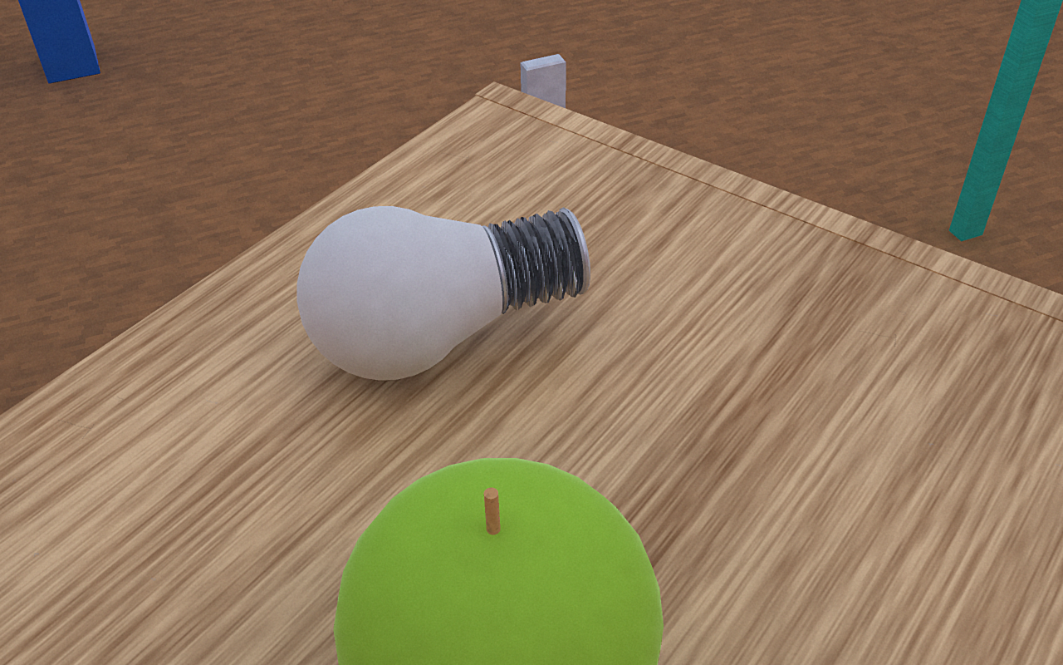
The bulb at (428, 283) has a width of 1.5 inches.
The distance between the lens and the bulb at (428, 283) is 10.7 inches.
